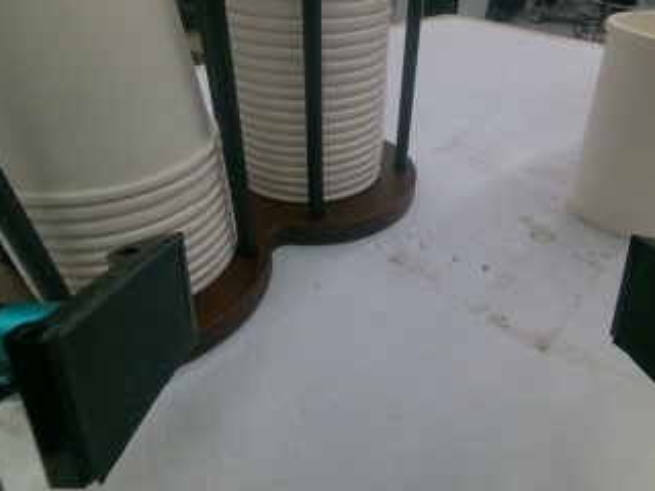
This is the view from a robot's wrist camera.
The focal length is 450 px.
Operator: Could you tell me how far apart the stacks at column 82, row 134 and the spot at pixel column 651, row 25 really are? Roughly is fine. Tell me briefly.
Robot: Roughly 10 inches in a straight line.
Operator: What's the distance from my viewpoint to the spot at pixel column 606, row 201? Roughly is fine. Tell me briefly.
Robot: 8 inches.
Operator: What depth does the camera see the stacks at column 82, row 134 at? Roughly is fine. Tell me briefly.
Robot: About 5 inches.
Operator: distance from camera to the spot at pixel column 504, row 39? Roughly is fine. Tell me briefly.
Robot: Looks like 20 inches.
